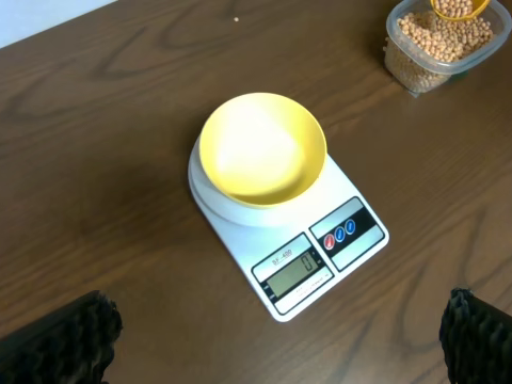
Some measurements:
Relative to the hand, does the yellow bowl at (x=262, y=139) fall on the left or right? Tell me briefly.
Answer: Left, I think.
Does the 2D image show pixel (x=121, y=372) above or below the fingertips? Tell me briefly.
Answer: In the 2D image, pixel (x=121, y=372) is below the fingertips.
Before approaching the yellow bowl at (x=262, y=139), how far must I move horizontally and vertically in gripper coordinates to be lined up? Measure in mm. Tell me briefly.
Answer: The gripper should go 22 mm left and 41 mm down.
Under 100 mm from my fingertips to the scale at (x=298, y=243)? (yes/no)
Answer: no
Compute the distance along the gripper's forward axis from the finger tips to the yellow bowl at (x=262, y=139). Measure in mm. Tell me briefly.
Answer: Something like 289 mm.
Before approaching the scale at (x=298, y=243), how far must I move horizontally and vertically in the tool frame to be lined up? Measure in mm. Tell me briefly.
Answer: It's 15 mm right and 132 mm down.
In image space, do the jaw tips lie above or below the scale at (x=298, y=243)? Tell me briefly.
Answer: The jaw tips appear below the scale at (x=298, y=243) in the image.
